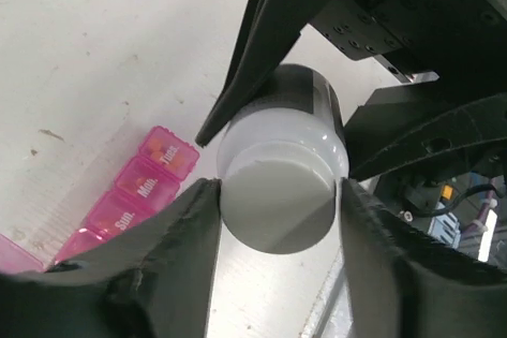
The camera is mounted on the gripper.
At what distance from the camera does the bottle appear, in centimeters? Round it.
~13 centimetres
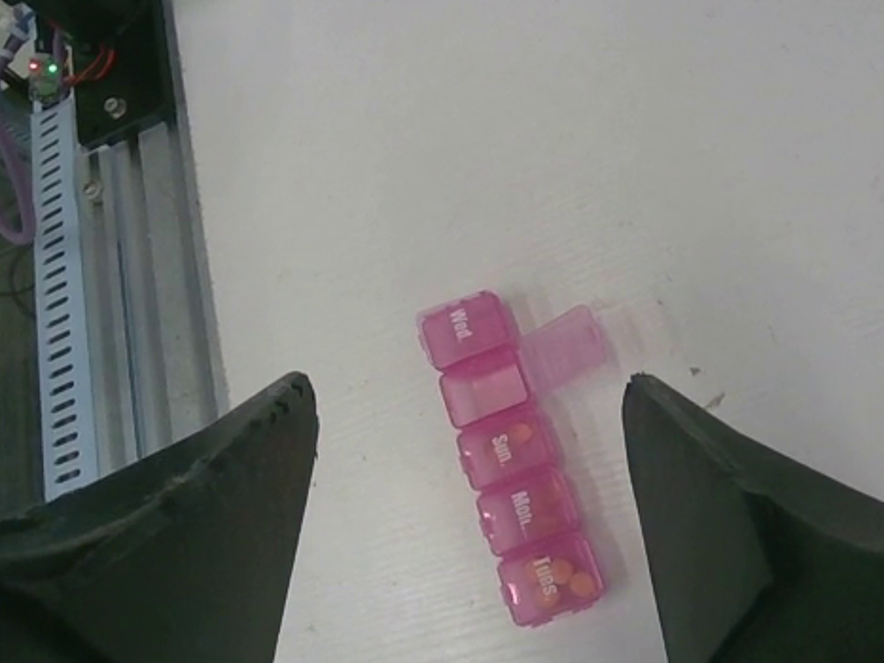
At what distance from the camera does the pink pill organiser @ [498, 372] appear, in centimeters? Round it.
~33 centimetres
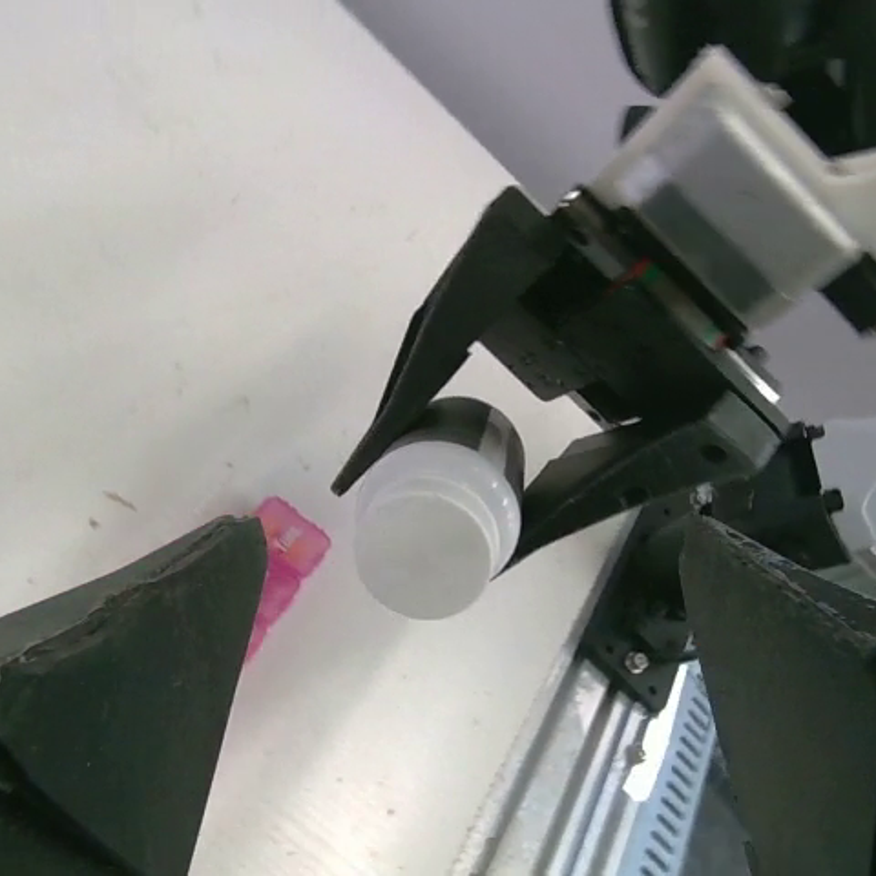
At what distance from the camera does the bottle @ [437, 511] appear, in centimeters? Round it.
~19 centimetres
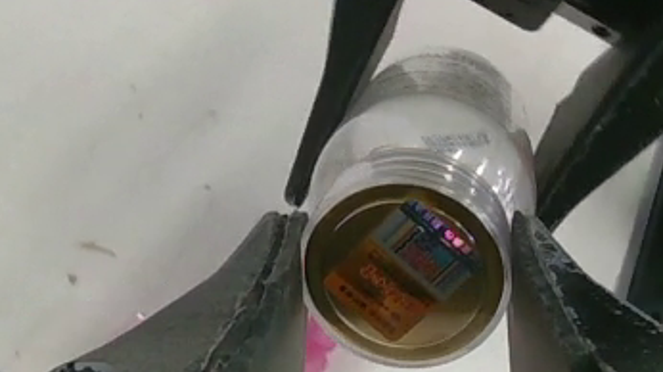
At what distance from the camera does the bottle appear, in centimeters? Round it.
~13 centimetres
